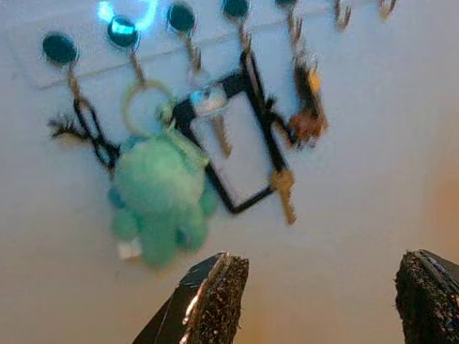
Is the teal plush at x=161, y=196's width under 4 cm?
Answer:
No
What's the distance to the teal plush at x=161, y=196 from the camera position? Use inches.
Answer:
11.7 in
